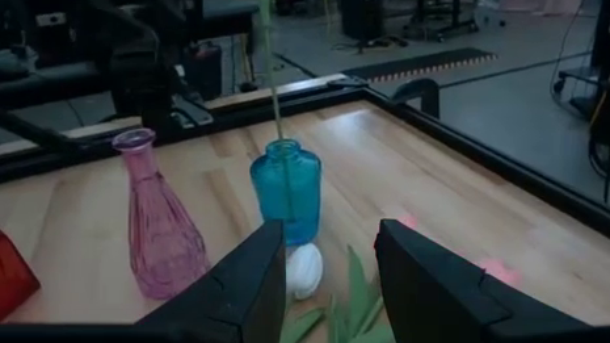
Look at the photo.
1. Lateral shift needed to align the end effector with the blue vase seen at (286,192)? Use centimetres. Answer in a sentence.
The left/right displacement of the blue vase seen at (286,192) relative to the tool tip is 1.9 cm left.
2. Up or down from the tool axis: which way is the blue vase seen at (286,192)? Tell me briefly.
Move the gripper down.
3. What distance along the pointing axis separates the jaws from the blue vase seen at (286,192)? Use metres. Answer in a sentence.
The gripper's remaining advance to be level with the blue vase seen at (286,192) is 0.263 m.
